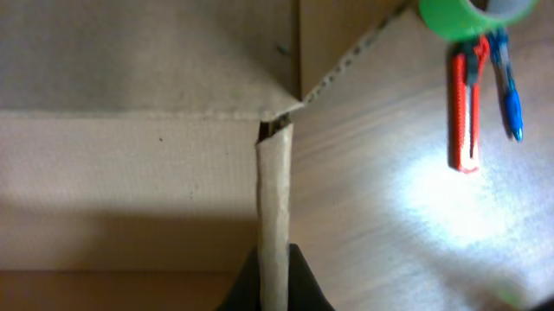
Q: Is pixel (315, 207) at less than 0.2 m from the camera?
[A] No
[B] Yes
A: [A] No
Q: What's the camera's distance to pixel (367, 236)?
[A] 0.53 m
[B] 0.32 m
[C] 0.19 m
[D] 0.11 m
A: [B] 0.32 m
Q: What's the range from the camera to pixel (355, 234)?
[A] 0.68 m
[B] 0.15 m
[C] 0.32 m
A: [C] 0.32 m
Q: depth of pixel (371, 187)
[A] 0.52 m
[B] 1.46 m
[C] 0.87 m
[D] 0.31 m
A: [D] 0.31 m
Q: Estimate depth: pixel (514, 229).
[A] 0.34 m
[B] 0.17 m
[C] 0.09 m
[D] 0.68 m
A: [A] 0.34 m
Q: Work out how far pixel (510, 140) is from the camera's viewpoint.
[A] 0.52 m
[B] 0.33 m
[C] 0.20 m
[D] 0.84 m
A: [B] 0.33 m
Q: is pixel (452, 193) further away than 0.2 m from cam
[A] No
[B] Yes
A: [B] Yes
